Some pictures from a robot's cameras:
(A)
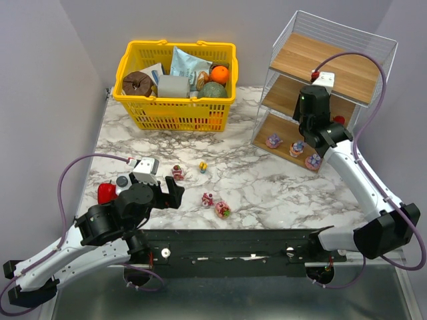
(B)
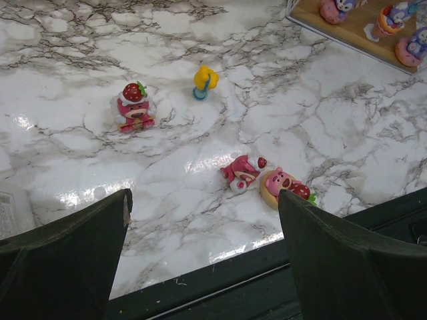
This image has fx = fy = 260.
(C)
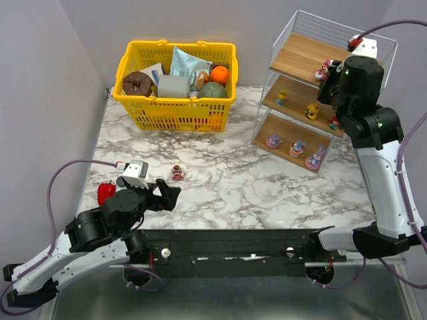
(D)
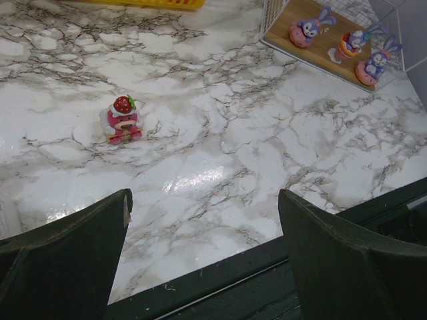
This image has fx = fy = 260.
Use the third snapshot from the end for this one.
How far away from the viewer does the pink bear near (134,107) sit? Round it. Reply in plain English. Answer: The depth at the pink bear near (134,107) is 30 centimetres.
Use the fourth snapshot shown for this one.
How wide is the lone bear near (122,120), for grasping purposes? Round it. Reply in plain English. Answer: The real width of the lone bear near (122,120) is roughly 5 centimetres.
